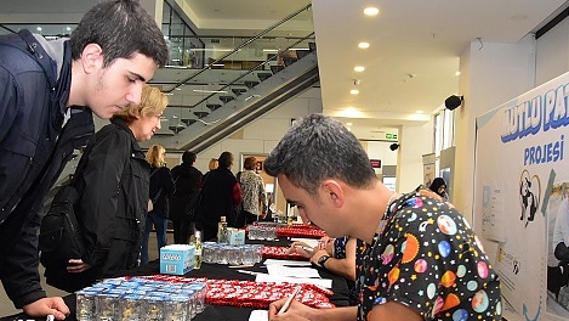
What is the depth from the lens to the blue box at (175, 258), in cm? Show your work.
Edge pixels: (159, 259), (194, 259)
Actual size parallel to the image plane ≈ 13.4 cm
Size in the image = 194 - 159 = 35 px
Focal length ≈ 560 px
Depth = focal length · actual size / size in the image = 560 · 13.4 / 35 = 214.4 cm
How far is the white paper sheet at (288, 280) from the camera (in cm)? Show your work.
Edge pixels: (255, 278), (332, 285)
Actual size parallel to the image plane ≈ 29.0 cm
Size in the image = √((332 - 255)² + (285 - 278)²) = 77 px
Depth = focal length · actual size / size in the image = 560 · 29.0 / 77 = 210.9 cm
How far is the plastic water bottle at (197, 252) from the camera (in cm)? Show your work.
Edge pixels: (195, 228), (198, 269)
Actual size parallel to the image plane ≈ 17.0 cm
Size in the image = √((198 - 195)² + (269 - 228)²) = 41 px
Depth = focal length · actual size / size in the image = 560 · 17.0 / 41 = 232.2 cm
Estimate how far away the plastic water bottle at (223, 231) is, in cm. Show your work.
Edge pixels: (223, 216), (221, 242)
Actual size parallel to the image plane ≈ 14.3 cm
Size in the image = √((223 - 221)² + (242 - 216)²) = 26 px
Depth = focal length · actual size / size in the image = 560 · 14.3 / 26 = 308.0 cm
